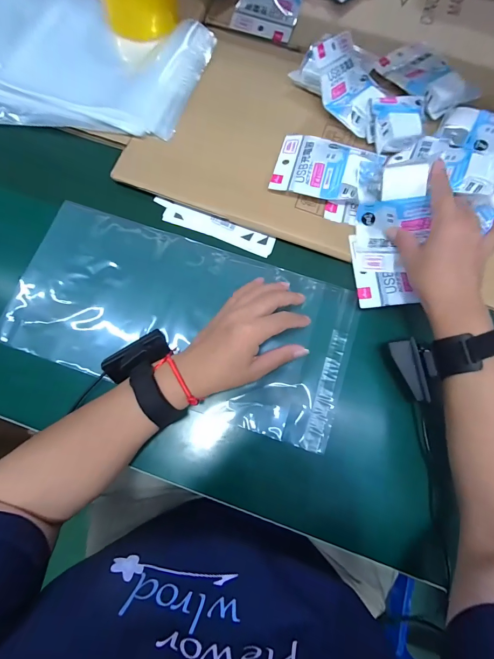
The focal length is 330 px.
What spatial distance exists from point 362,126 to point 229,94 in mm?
228

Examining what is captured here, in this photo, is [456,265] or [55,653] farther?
[456,265]

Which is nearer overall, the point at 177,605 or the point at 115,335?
the point at 177,605

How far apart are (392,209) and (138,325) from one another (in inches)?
13.12

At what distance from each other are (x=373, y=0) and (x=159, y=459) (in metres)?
0.77

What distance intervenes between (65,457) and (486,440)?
1.243 feet

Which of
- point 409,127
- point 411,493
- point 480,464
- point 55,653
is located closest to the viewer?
point 55,653

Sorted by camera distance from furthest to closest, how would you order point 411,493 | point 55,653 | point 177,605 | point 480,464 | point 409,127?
point 409,127
point 411,493
point 480,464
point 177,605
point 55,653

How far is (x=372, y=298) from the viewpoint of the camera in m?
0.39

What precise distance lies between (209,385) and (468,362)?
240mm

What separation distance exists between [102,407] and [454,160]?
0.49 m

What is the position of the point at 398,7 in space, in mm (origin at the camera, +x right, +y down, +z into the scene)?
(247, -528, 531)

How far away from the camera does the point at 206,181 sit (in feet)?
1.87

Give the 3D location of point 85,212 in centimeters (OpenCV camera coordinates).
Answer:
(-21.5, -15.6, 43.0)

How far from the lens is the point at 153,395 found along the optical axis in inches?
12.50

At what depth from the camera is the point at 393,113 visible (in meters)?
0.43

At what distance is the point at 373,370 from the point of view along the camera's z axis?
0.39m

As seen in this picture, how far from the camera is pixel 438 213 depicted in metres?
0.33

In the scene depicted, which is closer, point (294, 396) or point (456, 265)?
point (456, 265)

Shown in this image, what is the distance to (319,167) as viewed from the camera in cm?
41.5

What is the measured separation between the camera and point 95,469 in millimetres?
314

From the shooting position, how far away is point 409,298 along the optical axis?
0.38 meters

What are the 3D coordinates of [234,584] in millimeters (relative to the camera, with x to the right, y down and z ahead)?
(-11, 203, 264)
